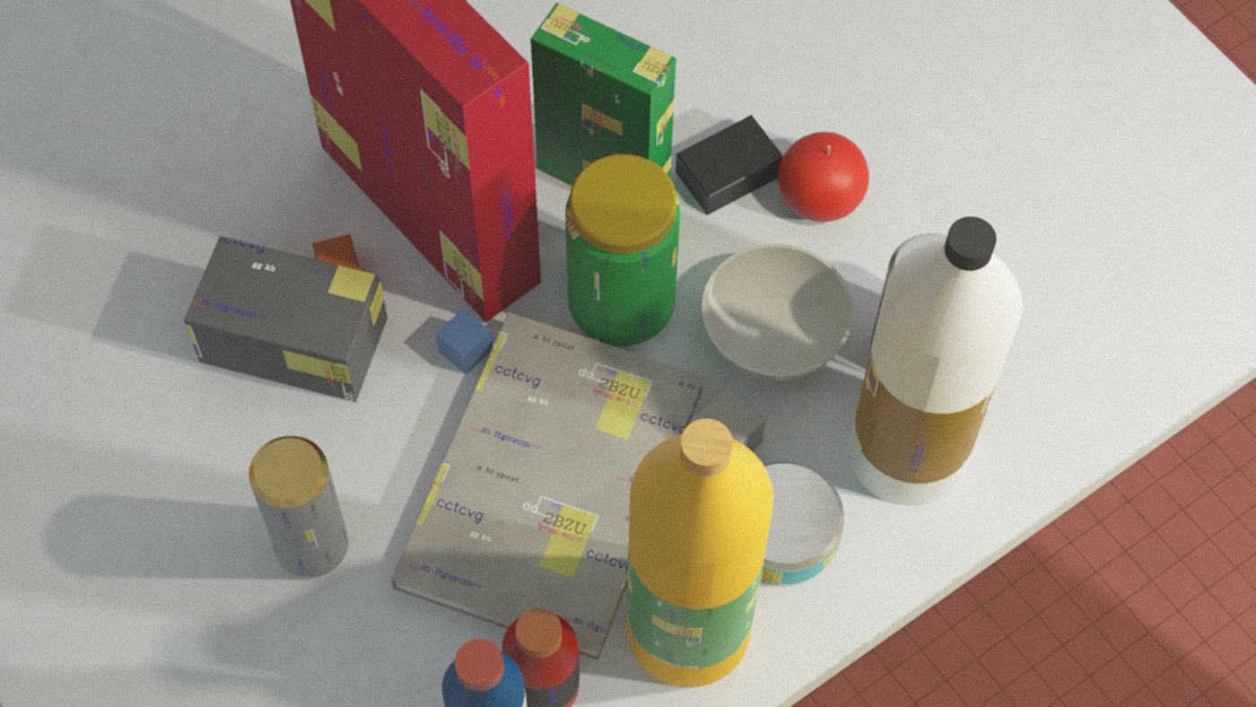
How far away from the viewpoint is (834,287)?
1.597 m

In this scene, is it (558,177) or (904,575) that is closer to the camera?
(904,575)

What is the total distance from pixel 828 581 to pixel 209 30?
26.96 inches

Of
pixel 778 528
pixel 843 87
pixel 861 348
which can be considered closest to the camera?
pixel 778 528

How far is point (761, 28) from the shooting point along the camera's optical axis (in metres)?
1.747

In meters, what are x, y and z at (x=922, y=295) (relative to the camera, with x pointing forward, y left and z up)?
(1.332, -0.185, 0.036)

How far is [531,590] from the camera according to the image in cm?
149.7

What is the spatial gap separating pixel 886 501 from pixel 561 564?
0.803 feet

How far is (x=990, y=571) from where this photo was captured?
7.683 ft

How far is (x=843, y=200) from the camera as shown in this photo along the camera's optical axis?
1.617m

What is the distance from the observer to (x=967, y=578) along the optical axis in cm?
154.7

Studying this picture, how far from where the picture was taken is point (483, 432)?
5.100 feet

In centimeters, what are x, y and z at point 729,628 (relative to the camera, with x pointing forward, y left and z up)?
(139.8, -6.7, -18.1)

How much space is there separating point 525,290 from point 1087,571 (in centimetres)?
97.2

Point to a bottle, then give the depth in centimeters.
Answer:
(934, 365), 135.6 centimeters

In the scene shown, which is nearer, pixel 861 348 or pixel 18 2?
pixel 861 348

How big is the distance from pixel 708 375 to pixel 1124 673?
2.954 feet

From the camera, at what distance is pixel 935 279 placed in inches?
52.03
